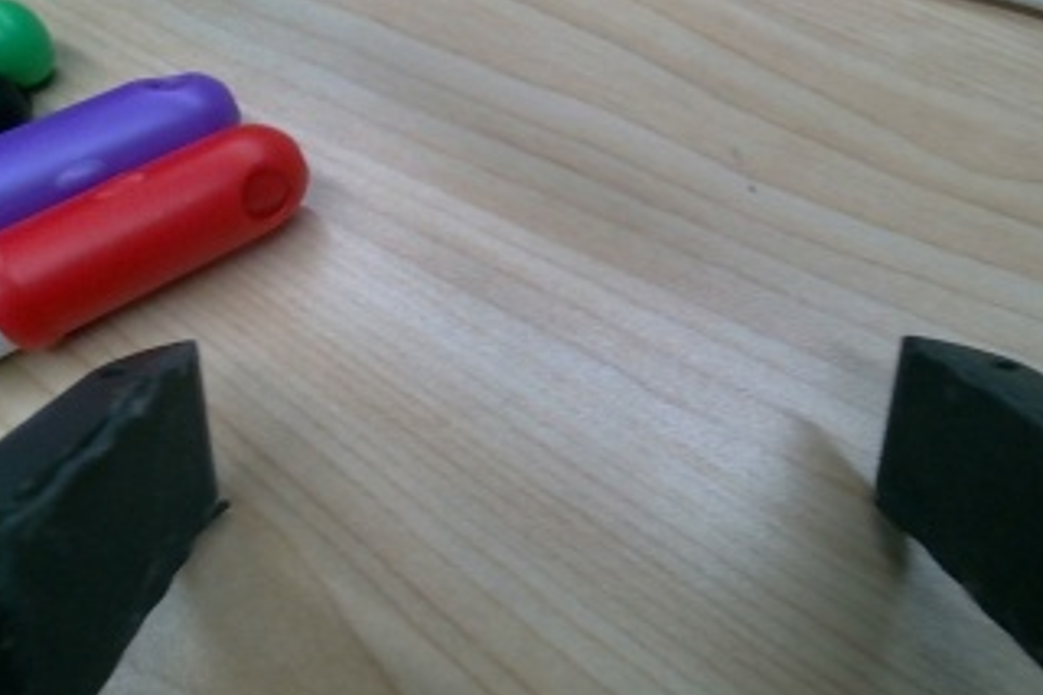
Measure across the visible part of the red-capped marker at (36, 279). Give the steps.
Physical size ≈ 1.6 cm
Endpoints: (14, 228), (62, 335)
Apparent size = √((62 - 14)² + (335 - 228)²) = 117 px
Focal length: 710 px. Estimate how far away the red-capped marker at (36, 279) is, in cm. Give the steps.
Depth = focal length × physical size / apparent size = 710 × 1.6 / 117 = 9.7 cm
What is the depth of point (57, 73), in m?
0.130
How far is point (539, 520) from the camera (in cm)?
9.5
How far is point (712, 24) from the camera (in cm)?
13.9
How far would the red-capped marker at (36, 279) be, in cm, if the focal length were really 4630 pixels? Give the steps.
Depth = focal length × physical size / apparent size = 4630 × 1.6 / 117 = 63.3 cm
